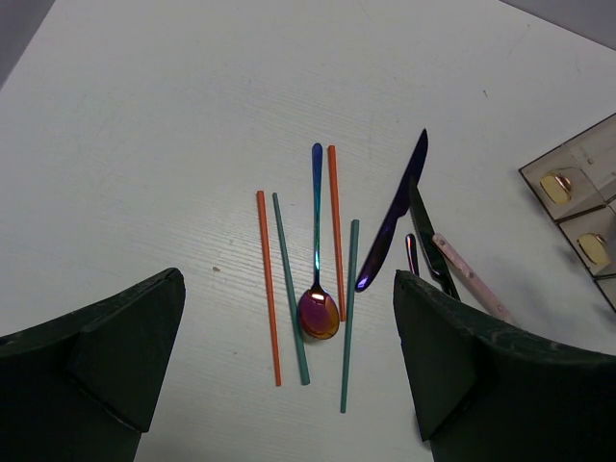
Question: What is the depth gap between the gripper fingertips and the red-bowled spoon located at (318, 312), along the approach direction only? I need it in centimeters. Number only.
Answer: 8.5

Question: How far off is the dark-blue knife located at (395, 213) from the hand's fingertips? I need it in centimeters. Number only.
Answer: 28.8

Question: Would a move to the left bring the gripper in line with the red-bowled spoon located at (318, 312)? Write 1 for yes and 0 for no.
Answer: 0

